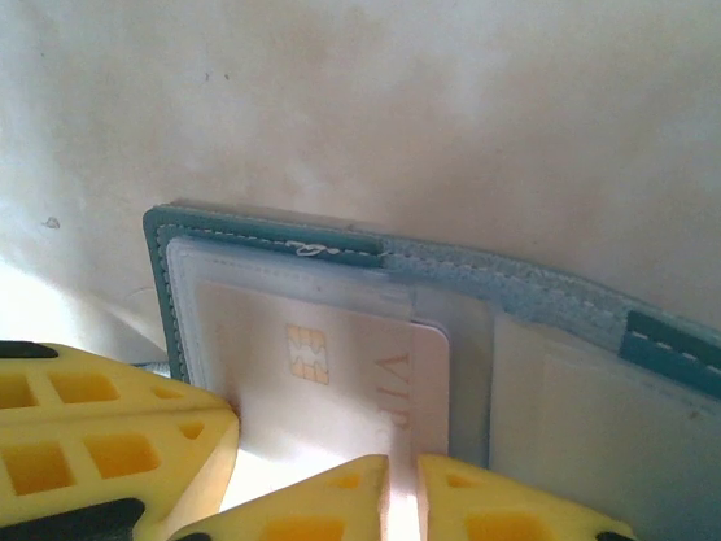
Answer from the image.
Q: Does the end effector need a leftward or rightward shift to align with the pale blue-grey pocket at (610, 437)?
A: right
